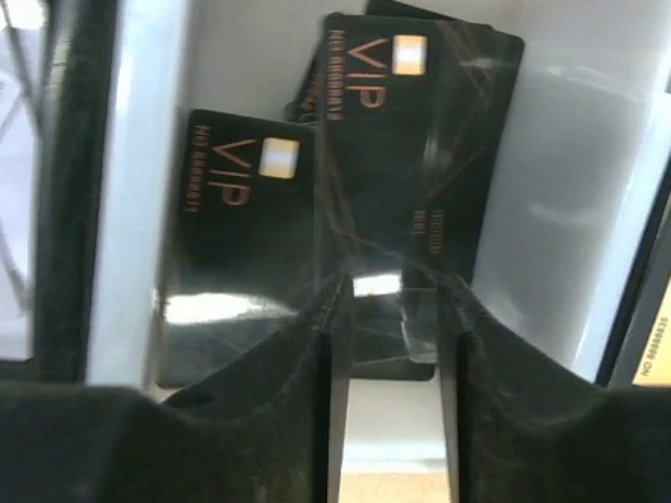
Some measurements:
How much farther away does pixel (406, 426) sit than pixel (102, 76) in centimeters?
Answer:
9.1
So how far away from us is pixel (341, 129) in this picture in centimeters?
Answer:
17.1
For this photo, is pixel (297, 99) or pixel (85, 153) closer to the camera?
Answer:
pixel (85, 153)
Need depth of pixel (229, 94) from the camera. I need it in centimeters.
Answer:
17.7
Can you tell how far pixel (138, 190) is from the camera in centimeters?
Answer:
11.2
